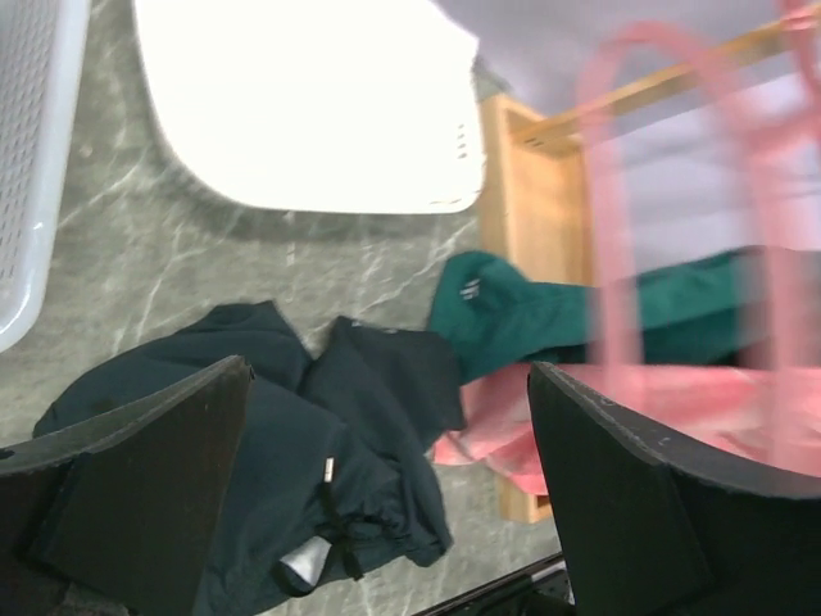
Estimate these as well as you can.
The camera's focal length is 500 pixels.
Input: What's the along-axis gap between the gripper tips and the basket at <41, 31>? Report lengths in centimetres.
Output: 23.9 centimeters
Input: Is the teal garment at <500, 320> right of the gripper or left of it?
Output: right
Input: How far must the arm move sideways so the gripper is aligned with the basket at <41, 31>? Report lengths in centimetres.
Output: left 22.0 centimeters
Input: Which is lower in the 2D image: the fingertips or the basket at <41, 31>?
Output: the fingertips
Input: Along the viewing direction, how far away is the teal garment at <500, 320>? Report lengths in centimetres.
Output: 53.4 centimeters
